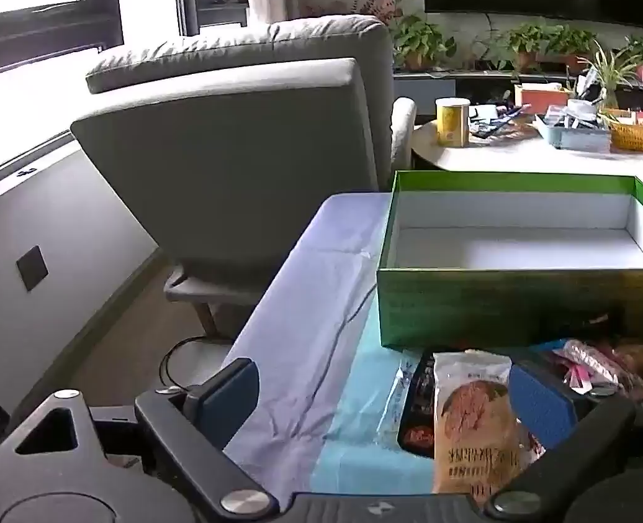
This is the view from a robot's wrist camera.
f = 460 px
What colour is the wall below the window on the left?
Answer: The wall below the window is light grey or white.
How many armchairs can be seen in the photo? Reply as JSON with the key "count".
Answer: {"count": 1}
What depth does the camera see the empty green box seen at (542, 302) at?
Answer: 29.4 centimeters.
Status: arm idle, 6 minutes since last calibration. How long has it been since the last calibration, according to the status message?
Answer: 6 minutes
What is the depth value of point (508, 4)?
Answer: 218.5 centimeters.
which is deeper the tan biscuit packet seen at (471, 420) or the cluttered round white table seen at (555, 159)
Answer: The cluttered round white table.
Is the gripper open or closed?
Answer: The gripper is open.
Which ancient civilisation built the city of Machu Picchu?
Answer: The Inca
